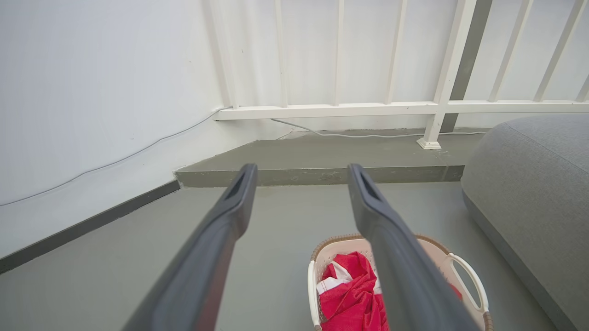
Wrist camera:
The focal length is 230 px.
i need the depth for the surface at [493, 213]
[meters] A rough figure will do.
Around 0.52 m.
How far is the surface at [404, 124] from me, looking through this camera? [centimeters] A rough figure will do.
Looks like 108 cm.
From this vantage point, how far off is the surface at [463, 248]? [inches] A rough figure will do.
Its depth is about 23 in.
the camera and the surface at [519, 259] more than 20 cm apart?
yes
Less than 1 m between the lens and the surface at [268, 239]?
yes
